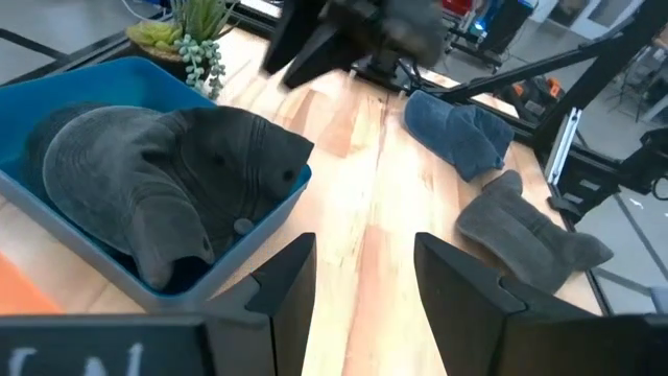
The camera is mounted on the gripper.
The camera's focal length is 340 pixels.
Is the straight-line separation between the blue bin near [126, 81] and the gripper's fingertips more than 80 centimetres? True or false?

false

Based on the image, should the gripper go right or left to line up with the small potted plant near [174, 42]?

left

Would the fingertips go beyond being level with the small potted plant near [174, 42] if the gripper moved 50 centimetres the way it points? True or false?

true

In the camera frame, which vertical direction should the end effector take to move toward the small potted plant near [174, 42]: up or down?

up

